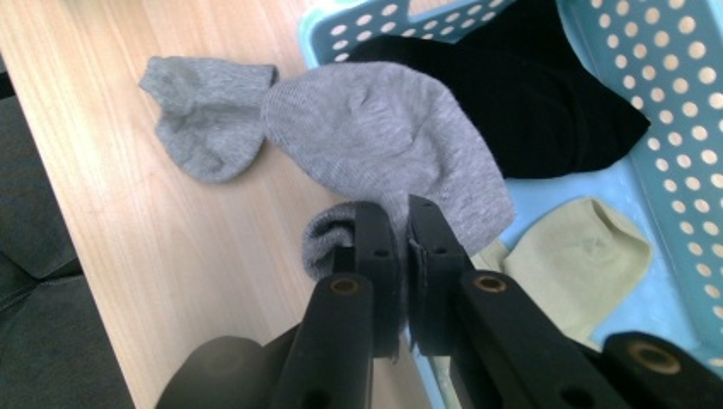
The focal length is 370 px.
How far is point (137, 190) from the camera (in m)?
0.27
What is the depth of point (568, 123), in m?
0.24
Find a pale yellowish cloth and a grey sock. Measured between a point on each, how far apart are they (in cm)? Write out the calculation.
Pale yellowish cloth: at (578, 259), depth ≈ 25.9 cm
Grey sock: at (207, 91), depth ≈ 24.0 cm
Gap in the image plane ≈ 27.7 cm
Depth gap = 25.9 − 24.0 = 1.9 cm
Total distance = √(gap in the image plane² + depth gap²) = √(27.7² + 1.9²) = 27.8 cm
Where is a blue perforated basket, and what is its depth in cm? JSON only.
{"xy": [647, 43], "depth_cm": 22.7}
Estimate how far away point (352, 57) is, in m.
0.23
